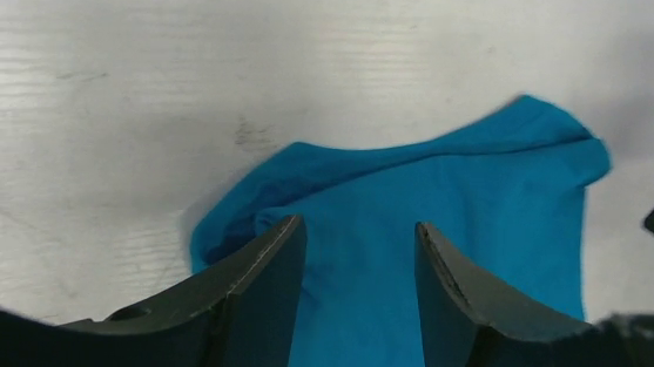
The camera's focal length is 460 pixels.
**Which side of the fingers is the cloth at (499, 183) on, and how far over (m)?**
0.077 m right

**What distance along the pointing axis separates the jaws from the cloth (m)?**
0.087 m

